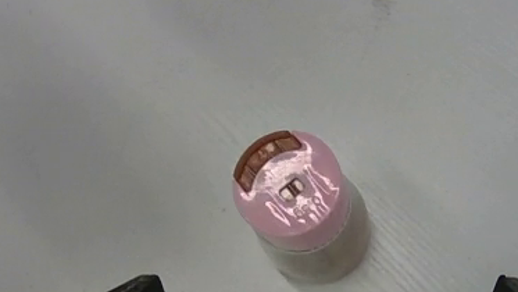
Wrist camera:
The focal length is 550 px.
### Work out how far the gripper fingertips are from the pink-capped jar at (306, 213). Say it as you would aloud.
Eight centimetres

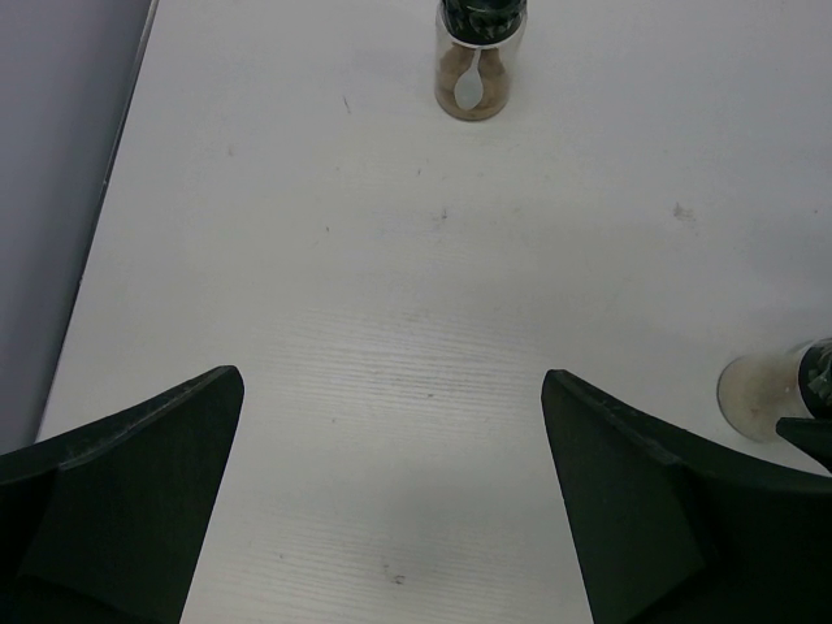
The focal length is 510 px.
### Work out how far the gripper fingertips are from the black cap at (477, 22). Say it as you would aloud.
Twenty-nine centimetres

